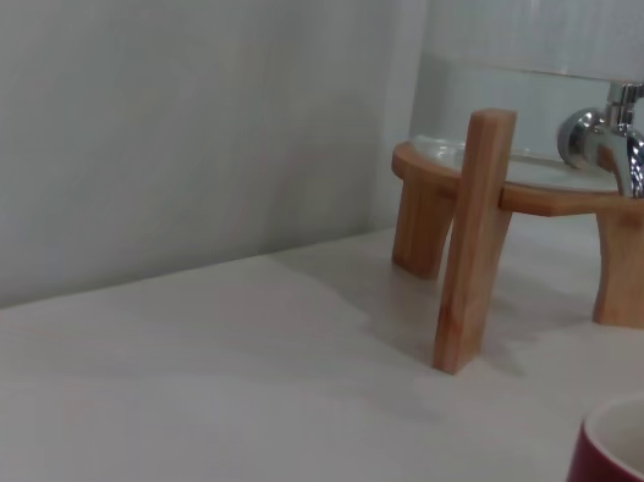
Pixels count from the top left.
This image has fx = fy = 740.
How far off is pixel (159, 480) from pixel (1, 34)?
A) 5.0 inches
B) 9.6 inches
B)
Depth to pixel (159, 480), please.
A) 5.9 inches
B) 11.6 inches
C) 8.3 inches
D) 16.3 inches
B)
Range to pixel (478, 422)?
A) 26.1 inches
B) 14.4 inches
B)
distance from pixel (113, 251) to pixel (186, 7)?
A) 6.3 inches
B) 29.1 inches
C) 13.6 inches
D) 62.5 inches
A)
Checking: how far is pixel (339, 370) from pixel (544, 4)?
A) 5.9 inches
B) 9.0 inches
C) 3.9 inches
B)
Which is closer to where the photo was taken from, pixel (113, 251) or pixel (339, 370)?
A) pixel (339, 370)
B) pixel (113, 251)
A)
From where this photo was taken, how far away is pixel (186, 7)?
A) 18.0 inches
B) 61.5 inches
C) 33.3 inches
A)
